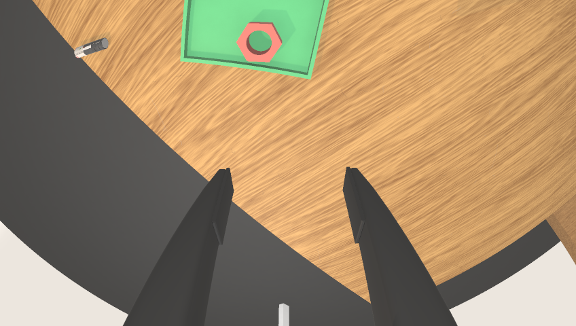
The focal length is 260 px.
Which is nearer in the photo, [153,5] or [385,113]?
[153,5]

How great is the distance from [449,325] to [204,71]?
11.73 inches

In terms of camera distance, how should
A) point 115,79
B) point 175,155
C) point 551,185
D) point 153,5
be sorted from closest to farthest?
point 153,5, point 115,79, point 551,185, point 175,155

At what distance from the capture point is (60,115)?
127.3 centimetres

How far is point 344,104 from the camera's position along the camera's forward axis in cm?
29.5

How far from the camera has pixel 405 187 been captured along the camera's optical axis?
36.9cm

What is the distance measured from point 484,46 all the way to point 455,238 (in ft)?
1.272

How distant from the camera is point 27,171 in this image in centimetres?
155.3

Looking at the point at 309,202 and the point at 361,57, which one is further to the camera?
the point at 309,202

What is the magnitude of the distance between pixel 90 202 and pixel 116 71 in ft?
6.875

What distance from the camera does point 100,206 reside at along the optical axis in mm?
1754

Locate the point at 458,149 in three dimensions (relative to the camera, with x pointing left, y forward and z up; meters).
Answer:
(-0.250, 0.329, 0.020)

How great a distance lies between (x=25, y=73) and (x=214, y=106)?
76.62 inches

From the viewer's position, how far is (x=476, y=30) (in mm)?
230

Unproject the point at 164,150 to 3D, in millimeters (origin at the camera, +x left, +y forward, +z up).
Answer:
(735, 1444, 75)

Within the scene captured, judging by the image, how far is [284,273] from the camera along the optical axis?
7.204 feet

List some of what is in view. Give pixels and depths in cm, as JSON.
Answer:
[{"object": "battery", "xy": [92, 47], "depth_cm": 22.9}, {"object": "nut", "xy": [256, 53], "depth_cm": 24.3}, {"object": "tray", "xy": [229, 19], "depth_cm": 23.6}]

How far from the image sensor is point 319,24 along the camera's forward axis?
23.1 centimetres
